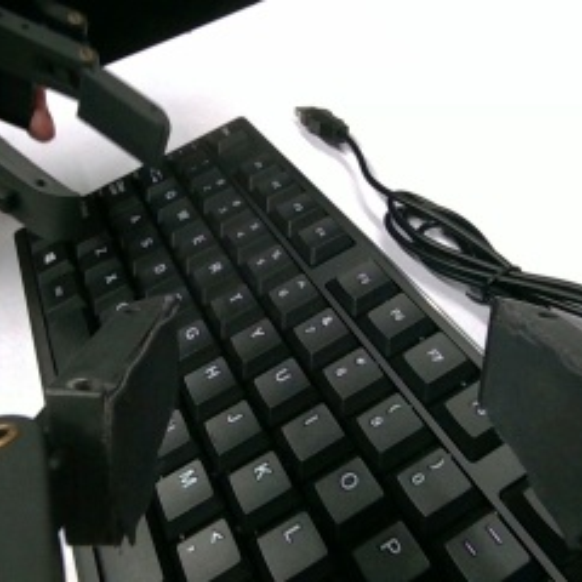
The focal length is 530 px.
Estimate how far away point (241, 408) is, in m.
0.156
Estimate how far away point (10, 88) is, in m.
0.226
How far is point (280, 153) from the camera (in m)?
0.241
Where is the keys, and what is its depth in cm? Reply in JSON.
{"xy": [258, 340], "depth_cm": 17.1}
